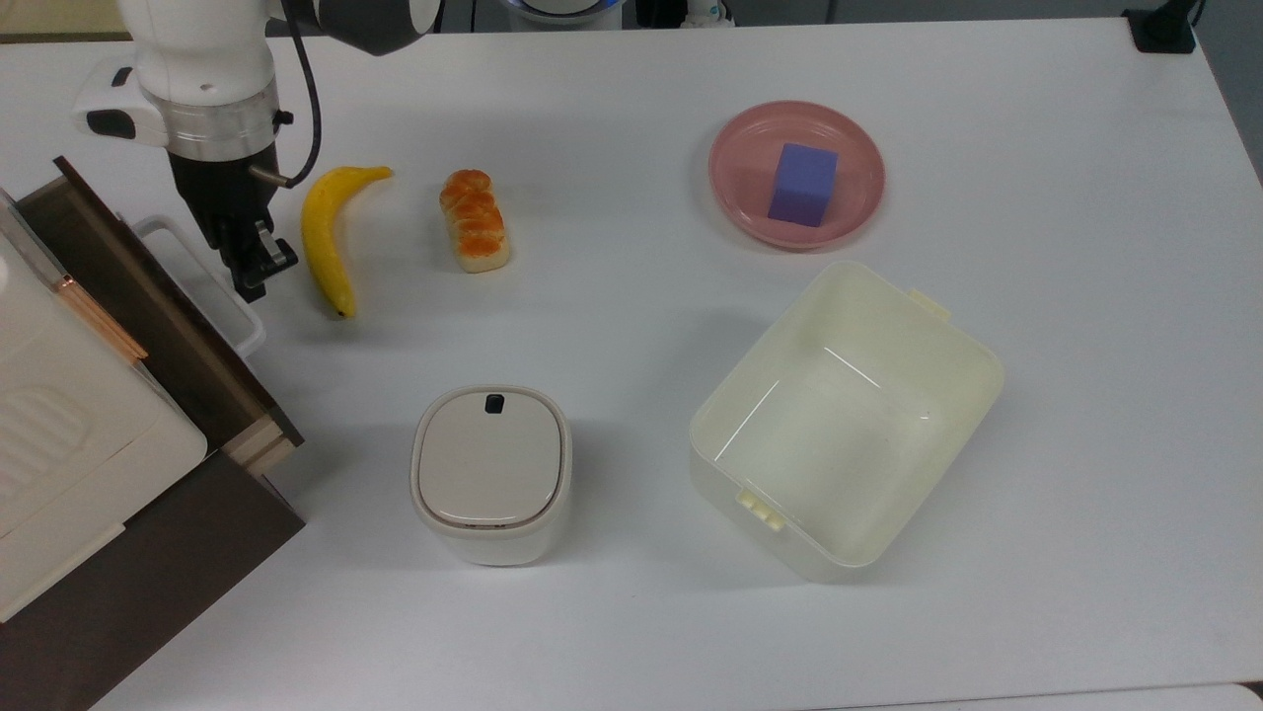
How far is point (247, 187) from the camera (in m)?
0.644
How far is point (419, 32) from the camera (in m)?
0.617
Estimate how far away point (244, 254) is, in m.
0.714
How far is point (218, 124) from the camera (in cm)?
58.6
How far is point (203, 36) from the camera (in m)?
0.536
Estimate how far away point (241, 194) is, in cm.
64.5
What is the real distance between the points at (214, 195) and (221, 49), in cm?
12.5
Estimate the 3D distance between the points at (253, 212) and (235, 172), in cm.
4.2
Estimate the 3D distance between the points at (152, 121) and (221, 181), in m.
0.060
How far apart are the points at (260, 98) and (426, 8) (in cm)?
12.8
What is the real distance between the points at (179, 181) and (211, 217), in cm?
5.7
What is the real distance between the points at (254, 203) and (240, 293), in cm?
13.1
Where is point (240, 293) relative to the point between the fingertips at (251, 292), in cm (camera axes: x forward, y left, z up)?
-1.4, 0.3, -0.2
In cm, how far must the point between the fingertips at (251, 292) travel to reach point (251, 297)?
1.6
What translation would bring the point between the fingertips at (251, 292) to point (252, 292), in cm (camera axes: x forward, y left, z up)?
-1.9, -0.9, -0.1
